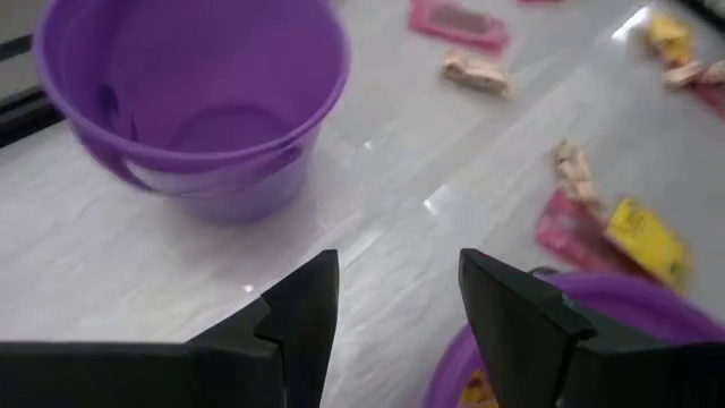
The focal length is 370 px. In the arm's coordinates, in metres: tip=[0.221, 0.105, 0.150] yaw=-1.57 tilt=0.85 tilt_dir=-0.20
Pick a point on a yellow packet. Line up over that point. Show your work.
Yellow packet: pixel (638, 232)
Where the gripper would land: (330, 342)
Error right in the image: about 0.261 m
Error up in the image: about 0.093 m
Image right, in the arm's axes = (cos(yaw), sin(yaw)) = (cos(-1.57), sin(-1.57)) = (0.001, -1.000)
Image up, in the arm's axes = (-sin(yaw), cos(yaw)) = (1.000, 0.001)
Move = error right * image right + error up * image up = 0.261 * (0.001, -1.000) + 0.093 * (1.000, 0.001) = (0.093, -0.261) m
Target = tip + move = (0.221, 0.105) + (0.093, -0.261) = (0.314, -0.156) m
Length of the move = sqrt(0.093^2 + (-0.261)^2) = 0.277 m
Lined up to begin with (within 0.02 m)? 0.277 >= 0.02, so no
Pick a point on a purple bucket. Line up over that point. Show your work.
Purple bucket: pixel (193, 84)
Where the gripper would land: (330, 342)
Error right in the image: about -0.114 m
Error up in the image: about 0.172 m
Image right, in the arm's axes = (cos(yaw), sin(yaw)) = (cos(-1.57), sin(-1.57)) = (0.001, -1.000)
Image up, in the arm's axes = (-sin(yaw), cos(yaw)) = (1.000, 0.001)
Move = error right * image right + error up * image up = -0.114 * (0.001, -1.000) + 0.172 * (1.000, 0.001) = (0.172, 0.114) m
Target = tip + move = (0.221, 0.105) + (0.172, 0.114) = (0.393, 0.219) m
Length of the move = sqrt(0.172^2 + 0.114^2) = 0.206 m
Lined up to begin with (within 0.02 m)? 0.206 >= 0.02, so no
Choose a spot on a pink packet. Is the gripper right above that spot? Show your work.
Pink packet: pixel (570, 230)
Where the gripper would land: (330, 342)
Error right in the image: about 0.201 m
Error up in the image: about 0.095 m
Image right, in the arm's axes = (cos(yaw), sin(yaw)) = (cos(-1.57), sin(-1.57)) = (0.001, -1.000)
Image up, in the arm's axes = (-sin(yaw), cos(yaw)) = (1.000, 0.001)
Move = error right * image right + error up * image up = 0.201 * (0.001, -1.000) + 0.095 * (1.000, 0.001) = (0.095, -0.201) m
Target = tip + move = (0.221, 0.105) + (0.095, -0.201) = (0.316, -0.096) m
Length of the move = sqrt(0.095^2 + (-0.201)^2) = 0.222 m
Lined up (within 0.02 m)? 0.222 >= 0.02, so no
